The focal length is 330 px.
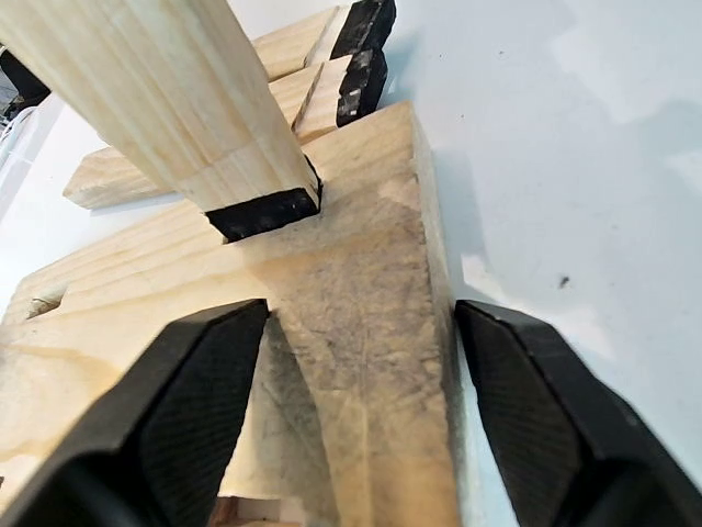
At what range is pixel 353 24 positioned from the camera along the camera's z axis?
0.564 ft

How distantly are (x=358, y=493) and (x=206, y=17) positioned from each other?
0.105m

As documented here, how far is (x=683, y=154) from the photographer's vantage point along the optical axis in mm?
105

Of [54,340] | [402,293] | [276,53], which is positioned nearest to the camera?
[402,293]

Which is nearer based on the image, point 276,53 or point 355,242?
point 355,242

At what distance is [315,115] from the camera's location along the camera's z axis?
151 mm

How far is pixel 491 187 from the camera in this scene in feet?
0.418

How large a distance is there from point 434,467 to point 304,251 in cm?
6.8

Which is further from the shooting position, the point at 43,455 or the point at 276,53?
the point at 276,53

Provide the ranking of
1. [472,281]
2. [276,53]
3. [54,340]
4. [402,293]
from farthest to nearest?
[276,53]
[54,340]
[472,281]
[402,293]

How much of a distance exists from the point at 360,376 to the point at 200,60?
80 mm

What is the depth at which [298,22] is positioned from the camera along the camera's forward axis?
0.200m

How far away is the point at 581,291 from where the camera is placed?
10.2 centimetres

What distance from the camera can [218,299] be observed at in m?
0.113

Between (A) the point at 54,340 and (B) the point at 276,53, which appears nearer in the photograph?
(A) the point at 54,340

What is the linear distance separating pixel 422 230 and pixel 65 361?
0.507 feet

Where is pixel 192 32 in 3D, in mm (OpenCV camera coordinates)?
(-34, -52, 68)

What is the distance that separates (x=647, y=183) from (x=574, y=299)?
46mm

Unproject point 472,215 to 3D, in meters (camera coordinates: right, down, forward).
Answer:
(0.044, -0.027, 0.126)

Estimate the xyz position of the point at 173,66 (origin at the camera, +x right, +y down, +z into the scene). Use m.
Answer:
(-0.041, -0.049, 0.073)

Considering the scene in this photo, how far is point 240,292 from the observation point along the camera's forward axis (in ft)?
0.358

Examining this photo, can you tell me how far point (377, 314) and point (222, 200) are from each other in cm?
6.3

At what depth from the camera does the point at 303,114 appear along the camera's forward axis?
155 mm
